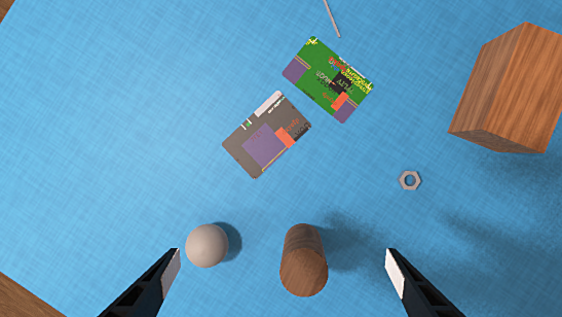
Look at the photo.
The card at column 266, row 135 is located 20 cm from the end effector's fingertips.
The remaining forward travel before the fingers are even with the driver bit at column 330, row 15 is 22 cm.
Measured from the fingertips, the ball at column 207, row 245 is 17 cm away.
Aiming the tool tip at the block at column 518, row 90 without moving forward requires 20 cm to the right and 7 cm up.
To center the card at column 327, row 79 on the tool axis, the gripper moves 5 cm to the right and 8 cm up.
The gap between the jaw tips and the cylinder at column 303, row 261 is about 11 cm.
